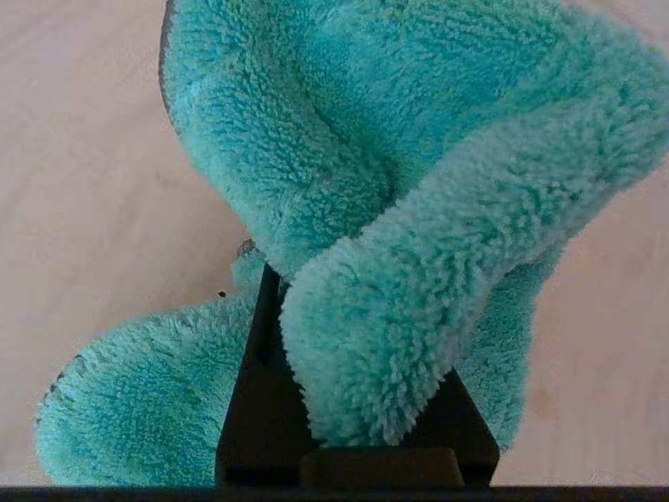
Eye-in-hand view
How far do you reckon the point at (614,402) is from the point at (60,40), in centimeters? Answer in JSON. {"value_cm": 25.3}
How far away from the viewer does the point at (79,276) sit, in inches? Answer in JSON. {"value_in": 5.4}
